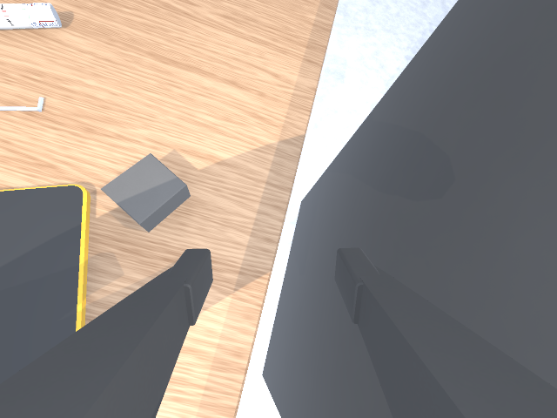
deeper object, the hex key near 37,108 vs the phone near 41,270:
the hex key
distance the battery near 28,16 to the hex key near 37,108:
9.6 cm
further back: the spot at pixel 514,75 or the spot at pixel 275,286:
the spot at pixel 275,286
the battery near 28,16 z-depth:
22.1 cm
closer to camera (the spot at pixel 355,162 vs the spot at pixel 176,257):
the spot at pixel 176,257
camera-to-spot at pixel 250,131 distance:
24.3 cm
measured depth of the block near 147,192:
17.9 cm
